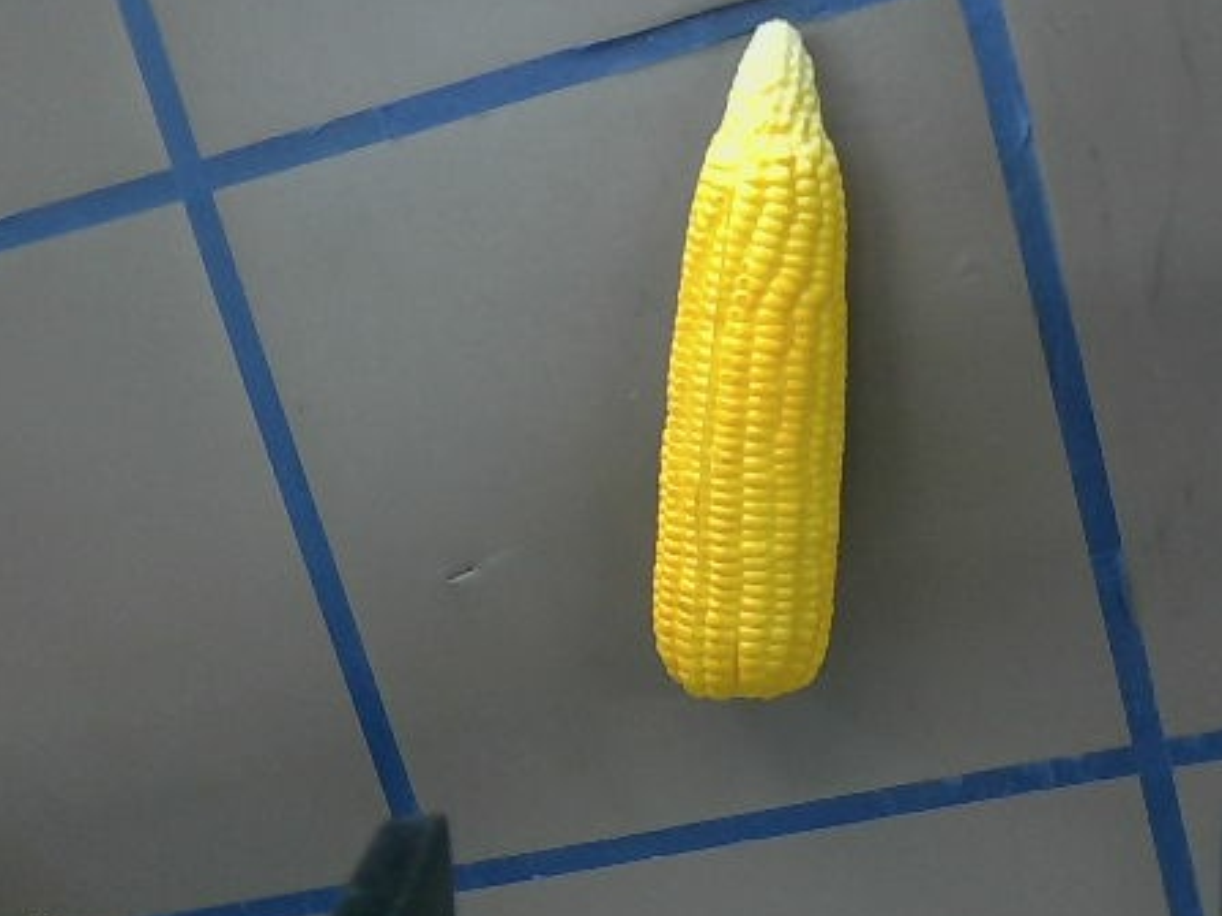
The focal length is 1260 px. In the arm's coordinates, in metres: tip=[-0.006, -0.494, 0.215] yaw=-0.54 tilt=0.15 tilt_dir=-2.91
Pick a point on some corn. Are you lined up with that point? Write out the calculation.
Corn: at (755, 370)
Where the gripper would land: (853, 425)
Gap right in the picture ≈ -0.026 m
Gap up in the picture ≈ 0.025 m
Picture right, in the arm's axes = (cos(yaw), sin(yaw)) = (cos(-0.54), sin(-0.54)) = (0.858, -0.514)
Picture up, in the arm's axes = (-sin(yaw), cos(yaw)) = (0.514, 0.858)
Move = gap right × picture right + gap up × picture up = -0.026 × (0.858, -0.514) + 0.025 × (0.514, 0.858) = (-0.009, 0.035) m
Target = tip + move = (-0.006, -0.494) + (-0.009, 0.035) = (-0.015, -0.459) m
Length of the move = √((-0.009)² + 0.035²) = 0.036 m
Lined up (within 0.02 m)? 0.036 ≥ 0.02, so no
